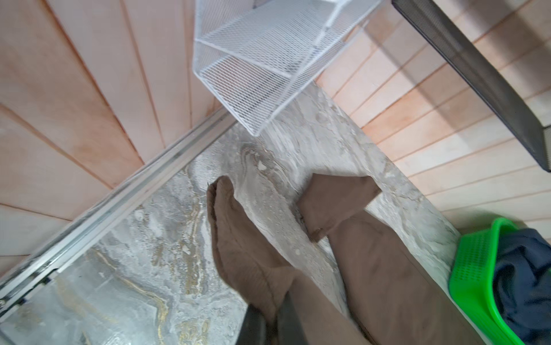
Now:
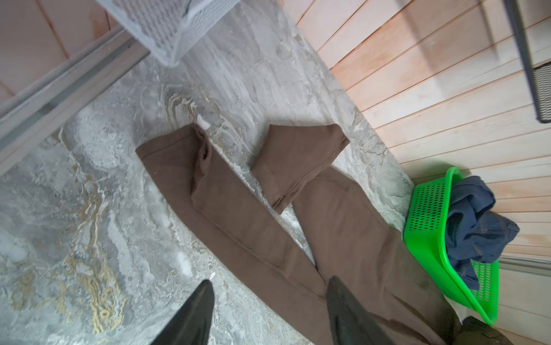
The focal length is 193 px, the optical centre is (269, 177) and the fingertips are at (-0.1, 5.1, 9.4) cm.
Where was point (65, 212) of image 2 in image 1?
[182, 213]
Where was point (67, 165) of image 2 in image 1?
[187, 186]
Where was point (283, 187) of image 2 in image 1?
[321, 221]
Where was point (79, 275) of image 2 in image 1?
[183, 253]
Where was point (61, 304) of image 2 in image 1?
[172, 269]
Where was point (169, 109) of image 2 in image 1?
[242, 157]
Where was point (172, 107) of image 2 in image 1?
[244, 156]
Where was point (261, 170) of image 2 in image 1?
[304, 205]
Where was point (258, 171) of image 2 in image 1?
[301, 205]
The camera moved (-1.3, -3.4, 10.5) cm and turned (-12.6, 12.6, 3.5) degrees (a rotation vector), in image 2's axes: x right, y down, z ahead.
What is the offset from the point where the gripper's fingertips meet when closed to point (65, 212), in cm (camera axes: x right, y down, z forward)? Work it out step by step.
Match in image 1: (182, 213)
Lens distortion: small
Corrected for the turn = (182, 213) rotated by (12.6, -12.6, -3.5) degrees = (128, 179)
Parallax in x = 128 − 65 = 63 px
Pixels from centre = 128 − 269 = -141 px
Depth = (focal length × move right − pixels from centre × move ahead) ÷ parallax = (193 × (-1.3) − (-141) × 10.5) ÷ 63 = (-250.9 − (-1480.5)) ÷ 63 = 1229.6 ÷ 63 = 19.5 cm
Right of the camera ≈ -20.7 cm
Down from the camera ≈ 3.3 cm
Offset = (right, down, depth) − fingertips = (-20.7, 3.3, 19.5) − (-0.1, 5.1, 9.4) = (-20.6, -1.8, 10.1) cm
Between the fingers? no
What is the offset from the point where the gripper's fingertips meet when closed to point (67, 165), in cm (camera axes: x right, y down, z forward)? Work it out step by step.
Match in image 1: (187, 186)
Lens distortion: small
Corrected for the turn = (187, 186) rotated by (12.6, -12.6, -3.5) degrees = (129, 149)
Parallax in x = 129 − 67 = 62 px
Pixels from centre = 129 − 269 = -140 px
Depth = (focal length × move right − pixels from centre × move ahead) ÷ parallax = (193 × (-1.3) − (-140) × 10.5) ÷ 62 = (-250.9 − (-1470)) ÷ 62 = 1219.1 ÷ 62 = 19.7 cm
Right of the camera = (x − centre x) × depth ÷ focal length = (67 − 269) × 19.7 ÷ 193 = -20.6 cm
Down from the camera = (y − centre y) × depth ÷ focal length = (165 − 177) × 19.7 ÷ 193 = -1.2 cm
Offset = (right, down, depth) − fingertips = (-20.6, -1.2, 19.7) − (-0.1, 5.1, 9.4) = (-20.5, -6.3, 10.3) cm
Between the fingers? no
